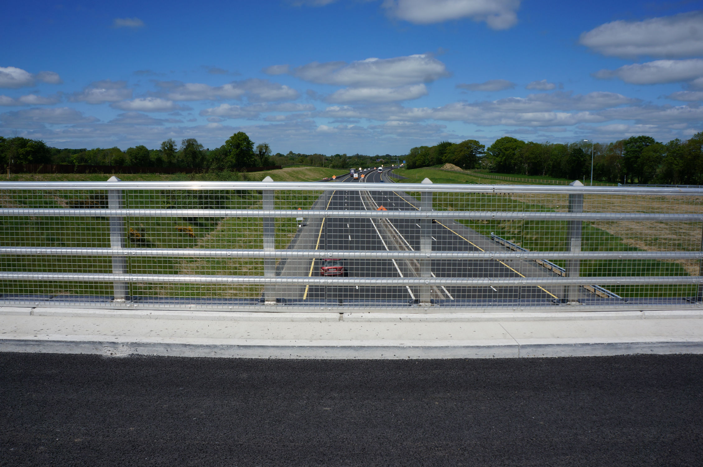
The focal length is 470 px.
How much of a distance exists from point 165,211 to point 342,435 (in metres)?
3.27

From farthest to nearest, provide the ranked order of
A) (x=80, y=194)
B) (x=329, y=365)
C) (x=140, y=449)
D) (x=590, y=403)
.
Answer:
(x=80, y=194) > (x=329, y=365) > (x=590, y=403) > (x=140, y=449)

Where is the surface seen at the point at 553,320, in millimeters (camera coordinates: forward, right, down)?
(5527, 2376, 1030)

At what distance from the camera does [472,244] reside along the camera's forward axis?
5.50 meters

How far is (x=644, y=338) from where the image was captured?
4.89 m

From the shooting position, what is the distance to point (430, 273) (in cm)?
563

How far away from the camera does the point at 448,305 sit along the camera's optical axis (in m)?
5.78

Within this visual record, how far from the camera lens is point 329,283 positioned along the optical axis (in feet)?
17.9

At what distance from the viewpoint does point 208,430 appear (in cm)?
330

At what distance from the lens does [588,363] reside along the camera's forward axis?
450cm

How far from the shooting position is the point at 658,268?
19.5 ft

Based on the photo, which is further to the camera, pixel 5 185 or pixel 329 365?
pixel 5 185

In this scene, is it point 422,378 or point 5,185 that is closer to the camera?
point 422,378

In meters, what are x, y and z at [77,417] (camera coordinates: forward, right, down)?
(3.46, -2.02, 1.36)

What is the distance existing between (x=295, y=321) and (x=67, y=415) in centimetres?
245

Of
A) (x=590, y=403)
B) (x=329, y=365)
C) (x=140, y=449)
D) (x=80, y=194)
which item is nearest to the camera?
(x=140, y=449)

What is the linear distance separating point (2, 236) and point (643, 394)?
7.22 metres

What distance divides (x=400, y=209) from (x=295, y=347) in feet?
6.48

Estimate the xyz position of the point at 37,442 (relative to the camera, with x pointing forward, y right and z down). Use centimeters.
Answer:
(312, -209, 139)

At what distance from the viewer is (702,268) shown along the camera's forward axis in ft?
18.9

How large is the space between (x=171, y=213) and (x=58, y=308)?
204cm

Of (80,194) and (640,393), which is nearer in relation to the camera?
(640,393)

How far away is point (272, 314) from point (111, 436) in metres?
2.49
